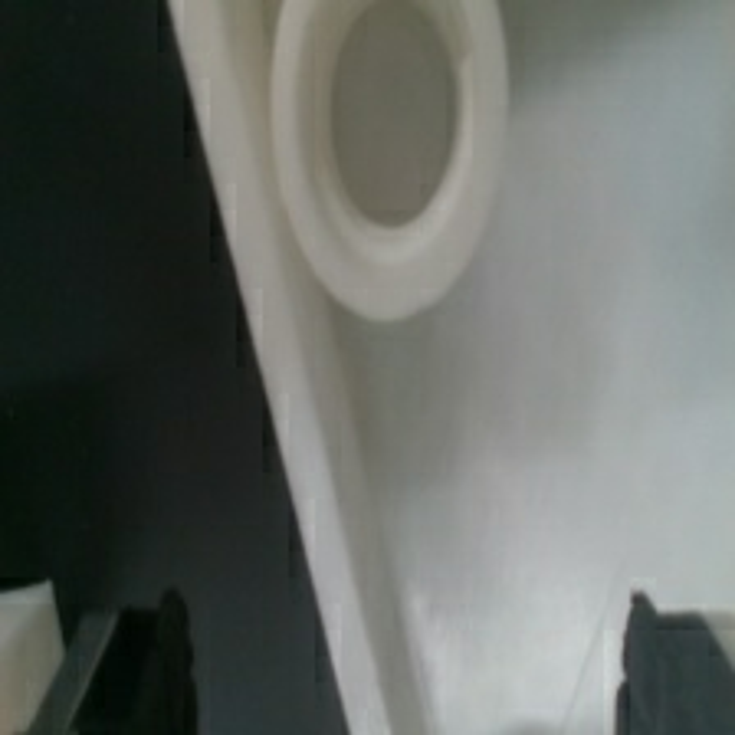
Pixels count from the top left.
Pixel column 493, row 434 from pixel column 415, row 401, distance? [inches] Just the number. 0.7
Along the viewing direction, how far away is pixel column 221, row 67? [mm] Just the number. 76
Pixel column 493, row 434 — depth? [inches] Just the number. 4.2
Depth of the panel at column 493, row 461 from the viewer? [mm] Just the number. 107
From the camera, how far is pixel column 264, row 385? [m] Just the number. 0.112
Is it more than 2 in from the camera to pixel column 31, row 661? yes
